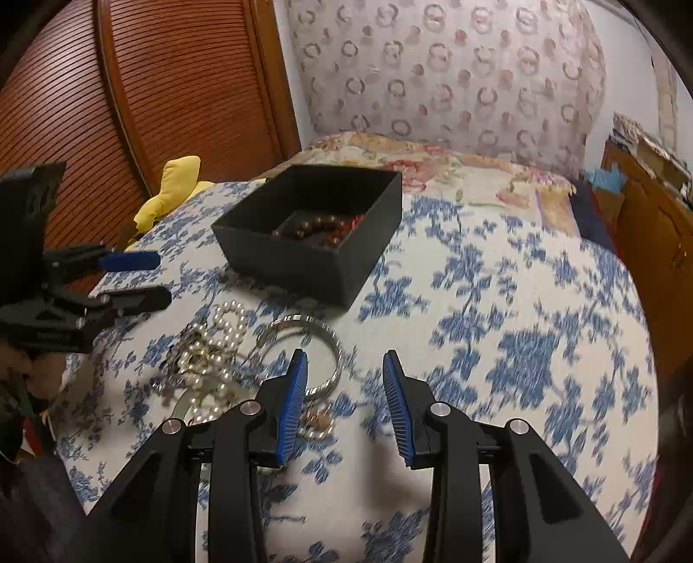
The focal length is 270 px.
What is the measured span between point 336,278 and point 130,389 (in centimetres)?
20.7

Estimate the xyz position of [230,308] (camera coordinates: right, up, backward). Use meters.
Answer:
(-0.098, -0.013, -0.214)

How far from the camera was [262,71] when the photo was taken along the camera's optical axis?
889 millimetres

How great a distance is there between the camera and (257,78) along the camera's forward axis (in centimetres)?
89.4

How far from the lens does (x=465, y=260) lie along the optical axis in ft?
0.71

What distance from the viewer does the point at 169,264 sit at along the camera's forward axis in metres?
0.28

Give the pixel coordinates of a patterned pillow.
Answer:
[441, 69]

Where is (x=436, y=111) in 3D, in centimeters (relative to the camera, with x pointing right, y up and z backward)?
(65.4, 129.1, -150.4)

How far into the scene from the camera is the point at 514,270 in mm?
202

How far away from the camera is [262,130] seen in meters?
1.06

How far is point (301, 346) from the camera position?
183 millimetres

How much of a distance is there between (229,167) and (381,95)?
1335 mm

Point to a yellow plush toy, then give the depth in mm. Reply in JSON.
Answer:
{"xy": [173, 186], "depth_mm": 531}

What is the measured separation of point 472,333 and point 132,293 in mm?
229

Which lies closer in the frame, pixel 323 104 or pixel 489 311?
pixel 489 311

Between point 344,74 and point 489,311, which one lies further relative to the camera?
point 344,74

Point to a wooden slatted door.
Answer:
(129, 87)

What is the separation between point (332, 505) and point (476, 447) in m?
0.10

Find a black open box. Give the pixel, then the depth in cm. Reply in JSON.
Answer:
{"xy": [302, 259], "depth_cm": 17.5}

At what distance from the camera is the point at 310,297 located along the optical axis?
209mm

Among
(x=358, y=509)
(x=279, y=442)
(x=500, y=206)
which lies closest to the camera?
(x=279, y=442)

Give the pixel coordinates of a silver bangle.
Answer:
[332, 343]
